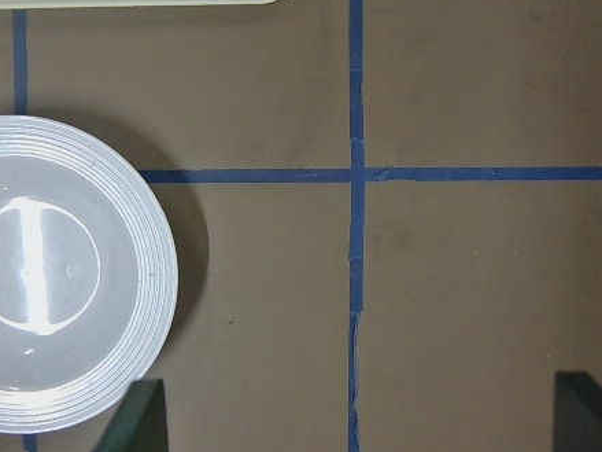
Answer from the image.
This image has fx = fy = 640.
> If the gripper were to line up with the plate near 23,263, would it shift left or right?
Left.
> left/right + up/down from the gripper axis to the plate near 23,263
Left by 22.3 centimetres, down by 5.3 centimetres.
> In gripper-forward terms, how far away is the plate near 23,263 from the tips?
30.5 centimetres.
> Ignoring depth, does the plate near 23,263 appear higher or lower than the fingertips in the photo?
Higher.
